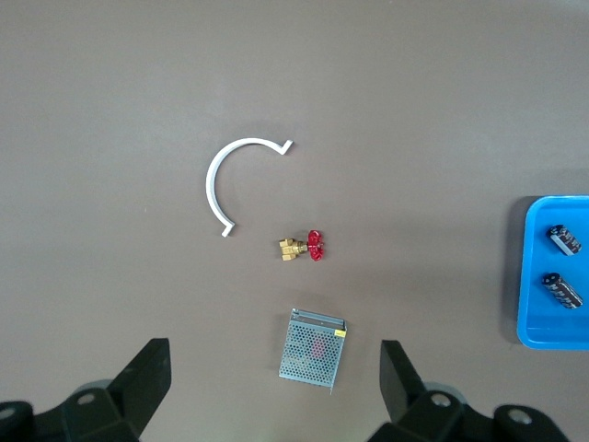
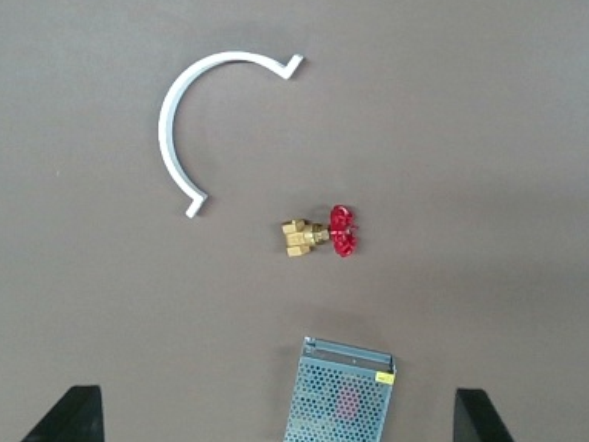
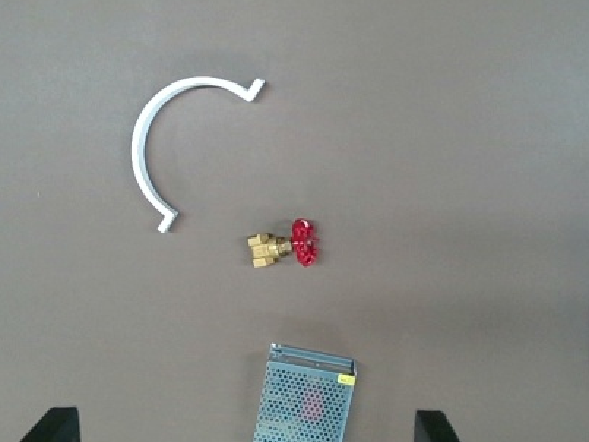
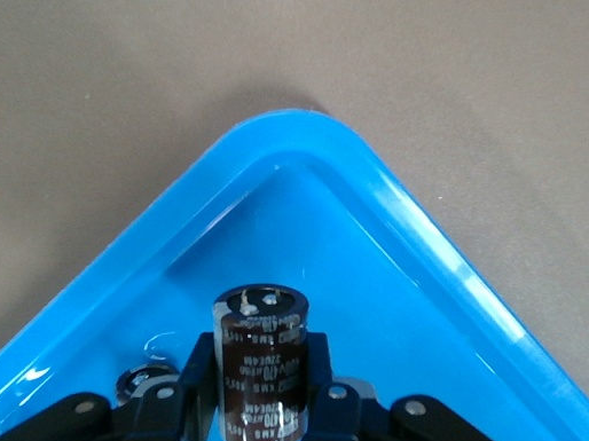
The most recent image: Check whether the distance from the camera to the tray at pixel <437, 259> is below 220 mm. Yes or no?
Yes
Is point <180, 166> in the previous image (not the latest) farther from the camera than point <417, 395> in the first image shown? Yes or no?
Yes
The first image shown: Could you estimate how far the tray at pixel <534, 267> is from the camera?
About 613 mm
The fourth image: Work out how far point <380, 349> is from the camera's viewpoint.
About 210 mm
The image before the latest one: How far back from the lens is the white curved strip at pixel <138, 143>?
About 622 mm
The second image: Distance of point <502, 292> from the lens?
About 630 mm
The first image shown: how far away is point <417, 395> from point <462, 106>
About 587 mm
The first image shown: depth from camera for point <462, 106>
About 588 mm
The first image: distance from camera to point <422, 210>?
About 616 mm
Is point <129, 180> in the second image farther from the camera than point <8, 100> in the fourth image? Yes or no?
Yes
